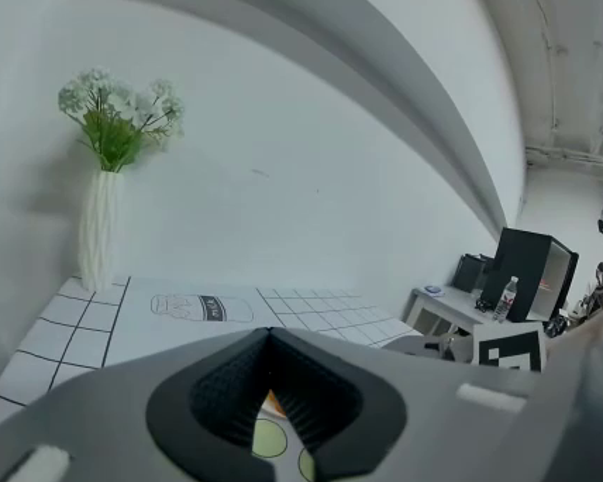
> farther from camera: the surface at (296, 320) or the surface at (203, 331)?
the surface at (296, 320)
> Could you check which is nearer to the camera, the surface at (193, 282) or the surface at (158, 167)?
the surface at (158, 167)
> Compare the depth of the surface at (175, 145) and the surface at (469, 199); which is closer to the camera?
the surface at (175, 145)
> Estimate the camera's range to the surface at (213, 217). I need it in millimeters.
~420 millimeters
